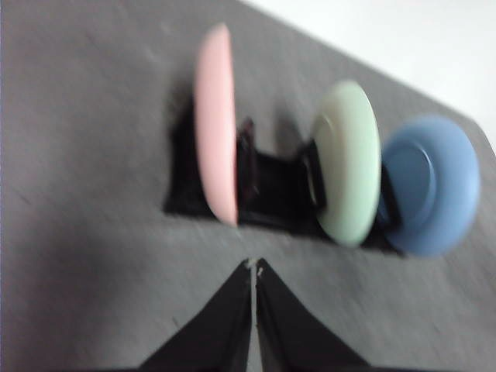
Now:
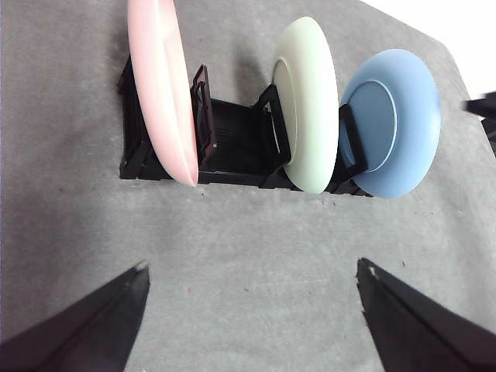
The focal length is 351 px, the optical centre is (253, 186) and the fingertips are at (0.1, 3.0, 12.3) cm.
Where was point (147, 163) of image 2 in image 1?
[190, 202]
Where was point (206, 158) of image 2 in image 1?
[246, 201]
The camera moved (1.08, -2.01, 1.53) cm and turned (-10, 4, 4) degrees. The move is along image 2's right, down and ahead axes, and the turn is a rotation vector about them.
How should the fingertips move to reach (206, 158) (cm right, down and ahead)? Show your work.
Match in image 1: (246, 201)
Lens distortion: small
Corrected for the turn = (246, 201) rotated by (10, -4, -4) degrees = (220, 141)
Shift in y = 141 - 158 = -17 px
Pixels from centre = 141 - 186 = -45 px
Depth = (focal length * move down - pixels from centre * move ahead) / shift = (351 * (-2.01) - (-45) * 1.53) / (-17) = (-705.51 - (-68.85)) / (-17) = -636.66 / (-17) = 37.5 cm
Right of the camera = (x - centre x) * depth / focal length = (206 - 253) * 37.5 / 351 = -5.0 cm
Down from the camera = (y - centre y) * depth / focal length = (158 - 186) * 37.5 / 351 = -3.0 cm
From the fingertips = (right, down, depth) - fingertips = (-5.0, -3.0, 37.5) - (0.1, 3.0, 12.3) = (-5.1, -6.0, 25.2) cm
Between the fingers? no
